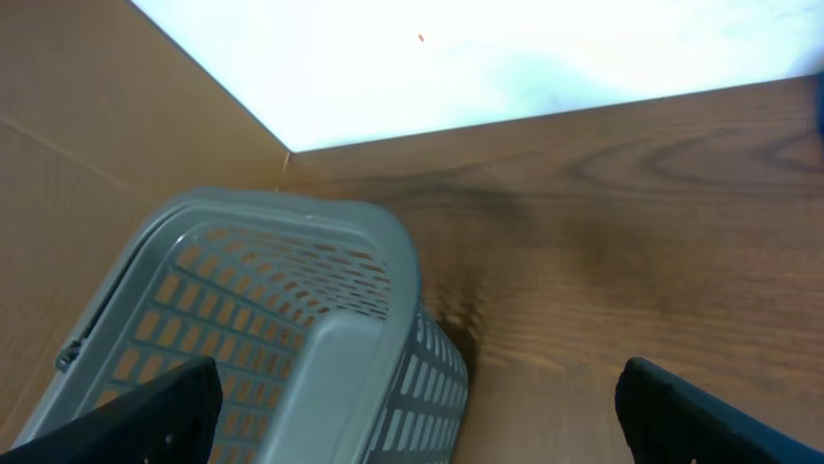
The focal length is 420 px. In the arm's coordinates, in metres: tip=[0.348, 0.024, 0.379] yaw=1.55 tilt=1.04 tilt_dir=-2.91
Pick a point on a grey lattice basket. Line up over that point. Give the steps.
Grey lattice basket: at (336, 224)
Where the gripper would land: (566, 456)
Offset right in the picture: about -0.105 m
Offset up in the picture: about 0.131 m
Picture right, in the arm's axes = (cos(yaw), sin(yaw)) = (cos(1.55), sin(1.55)) = (0.021, 1.000)
Picture up, in the arm's axes = (-sin(yaw), cos(yaw)) = (-1.000, 0.021)
Move = offset right * picture right + offset up * picture up = -0.105 * (0.021, 1.000) + 0.131 * (-1.000, 0.021) = (-0.133, -0.102) m
Goal = tip + move = (0.348, 0.024) + (-0.133, -0.102) = (0.215, -0.078) m
Distance to move = sqrt((-0.133)^2 + (-0.102)^2) = 0.168 m
Lined up already (within 0.02 m)? 0.168 >= 0.02, so no
